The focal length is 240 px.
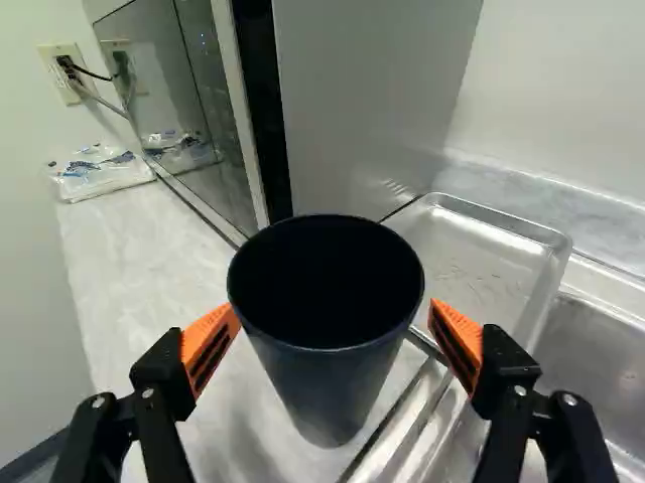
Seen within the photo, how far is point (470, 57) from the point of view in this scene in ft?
1.24

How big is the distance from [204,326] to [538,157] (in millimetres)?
511

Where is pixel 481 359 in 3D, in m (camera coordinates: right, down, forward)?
(0.069, 0.049, 0.109)

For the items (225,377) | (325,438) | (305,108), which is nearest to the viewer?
(325,438)

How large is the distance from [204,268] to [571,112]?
56.1 centimetres

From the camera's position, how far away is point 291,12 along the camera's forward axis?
13.9cm

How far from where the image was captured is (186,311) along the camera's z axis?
267mm

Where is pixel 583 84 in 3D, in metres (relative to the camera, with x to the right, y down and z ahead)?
(0.340, -0.232, 0.305)

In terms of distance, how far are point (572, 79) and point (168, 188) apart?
0.70m

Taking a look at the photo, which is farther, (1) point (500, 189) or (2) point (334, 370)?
(1) point (500, 189)

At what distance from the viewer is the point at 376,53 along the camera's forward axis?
0.646 ft

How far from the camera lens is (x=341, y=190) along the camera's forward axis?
25.9 centimetres

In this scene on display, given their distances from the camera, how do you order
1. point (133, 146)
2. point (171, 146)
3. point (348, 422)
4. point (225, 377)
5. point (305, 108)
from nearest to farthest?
1. point (348, 422)
2. point (305, 108)
3. point (225, 377)
4. point (171, 146)
5. point (133, 146)

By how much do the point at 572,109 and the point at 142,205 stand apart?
2.345 feet

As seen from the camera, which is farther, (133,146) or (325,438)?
(133,146)

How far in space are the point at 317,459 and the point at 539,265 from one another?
358 mm

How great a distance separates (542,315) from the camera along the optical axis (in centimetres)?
24.4

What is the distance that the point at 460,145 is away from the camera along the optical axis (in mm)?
447

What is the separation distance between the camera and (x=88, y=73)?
1.392 feet

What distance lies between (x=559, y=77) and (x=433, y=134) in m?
0.19

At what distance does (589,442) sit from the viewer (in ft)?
0.26

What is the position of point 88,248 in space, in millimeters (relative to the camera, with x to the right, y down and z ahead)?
(-368, -9, 349)

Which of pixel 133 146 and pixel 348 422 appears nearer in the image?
pixel 348 422
